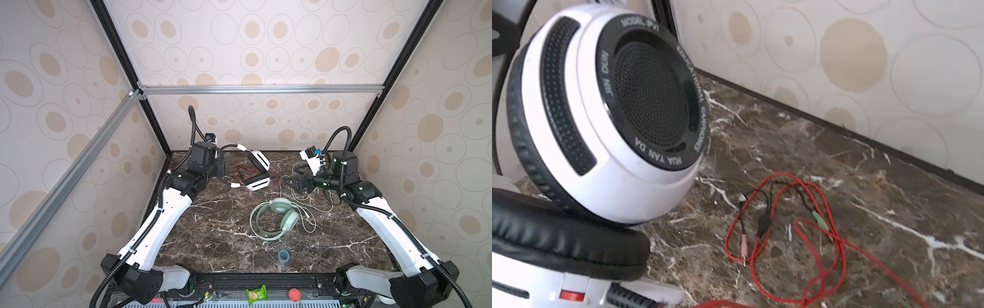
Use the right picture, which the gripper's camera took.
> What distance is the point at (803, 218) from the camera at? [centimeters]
52.6cm.
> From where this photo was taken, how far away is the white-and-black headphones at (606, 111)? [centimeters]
14.7cm.
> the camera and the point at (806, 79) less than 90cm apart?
Yes.
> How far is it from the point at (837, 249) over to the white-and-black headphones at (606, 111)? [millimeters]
402mm.
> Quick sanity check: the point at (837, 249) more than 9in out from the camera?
Yes.
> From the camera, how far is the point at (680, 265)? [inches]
19.1in.
